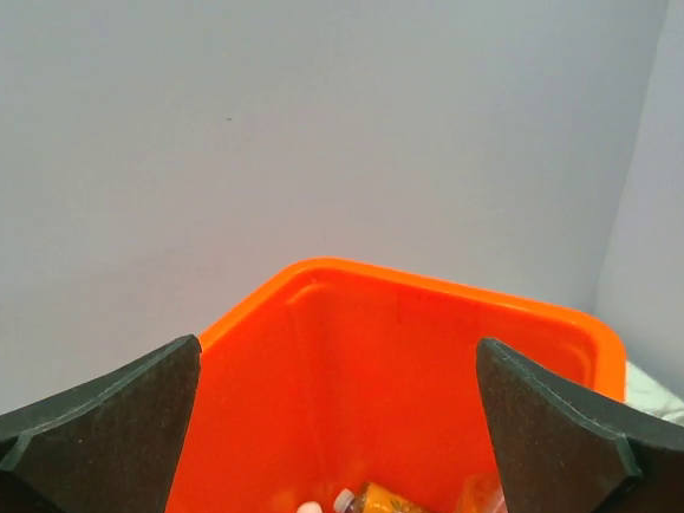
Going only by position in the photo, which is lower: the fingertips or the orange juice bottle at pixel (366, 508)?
the orange juice bottle at pixel (366, 508)
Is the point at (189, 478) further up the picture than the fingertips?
no
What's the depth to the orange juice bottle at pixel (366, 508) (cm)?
53.1cm
